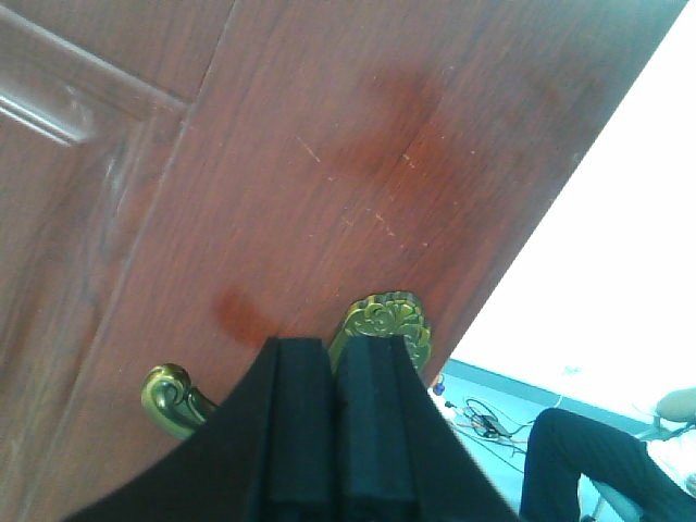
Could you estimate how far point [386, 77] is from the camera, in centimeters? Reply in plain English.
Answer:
From where the picture was taken, point [386, 77] is about 25.5 cm away.
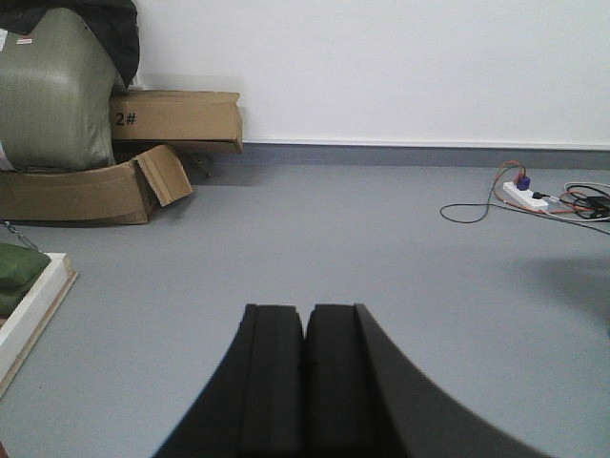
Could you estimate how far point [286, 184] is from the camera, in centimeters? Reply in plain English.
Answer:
From where the picture was taken, point [286, 184] is about 214.3 cm away.
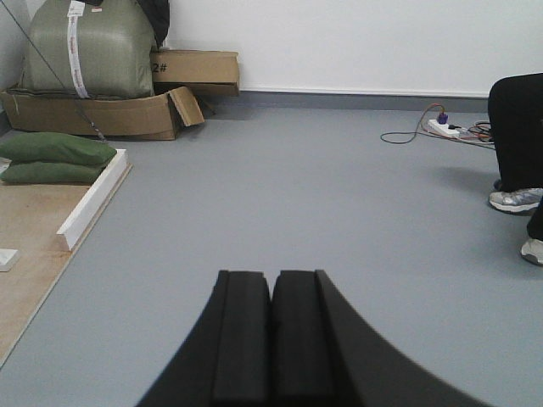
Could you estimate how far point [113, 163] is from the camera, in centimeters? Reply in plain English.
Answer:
From where the picture was taken, point [113, 163] is about 189.0 cm away.
